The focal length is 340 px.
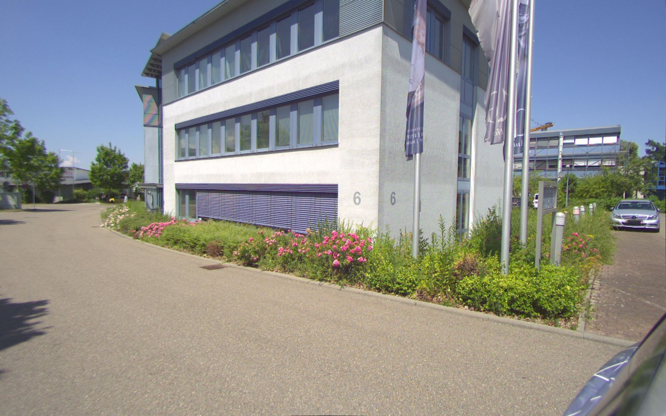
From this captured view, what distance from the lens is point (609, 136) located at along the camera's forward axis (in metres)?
44.5

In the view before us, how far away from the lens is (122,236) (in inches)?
550

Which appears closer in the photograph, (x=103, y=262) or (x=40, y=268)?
(x=40, y=268)

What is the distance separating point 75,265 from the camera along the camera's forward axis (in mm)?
7831

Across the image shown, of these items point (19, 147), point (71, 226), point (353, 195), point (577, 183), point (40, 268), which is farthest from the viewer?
point (577, 183)

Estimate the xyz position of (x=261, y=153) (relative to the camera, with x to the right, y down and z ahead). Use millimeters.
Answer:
(-2712, -1967, 13854)

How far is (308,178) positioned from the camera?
12.1 metres

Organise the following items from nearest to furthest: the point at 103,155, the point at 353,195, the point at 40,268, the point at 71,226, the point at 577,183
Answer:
the point at 40,268, the point at 353,195, the point at 71,226, the point at 577,183, the point at 103,155

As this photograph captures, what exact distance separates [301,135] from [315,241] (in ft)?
20.6

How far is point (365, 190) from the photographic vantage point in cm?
1040

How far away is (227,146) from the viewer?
17.7 m

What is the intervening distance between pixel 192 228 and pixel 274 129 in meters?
4.98

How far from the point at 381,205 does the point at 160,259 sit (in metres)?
6.12

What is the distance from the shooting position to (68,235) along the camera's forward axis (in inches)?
541

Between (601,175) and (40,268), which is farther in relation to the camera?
(601,175)

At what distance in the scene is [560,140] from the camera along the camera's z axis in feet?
173

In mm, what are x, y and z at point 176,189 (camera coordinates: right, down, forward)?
(-8617, -795, 19474)

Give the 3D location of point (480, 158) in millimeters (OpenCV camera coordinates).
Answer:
(7012, -2017, 15867)

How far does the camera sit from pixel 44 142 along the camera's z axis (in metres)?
53.0

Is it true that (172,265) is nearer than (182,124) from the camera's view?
Yes

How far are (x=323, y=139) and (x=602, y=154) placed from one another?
49.0 metres

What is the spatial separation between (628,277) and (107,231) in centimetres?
1834

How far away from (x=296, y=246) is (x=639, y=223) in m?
17.0
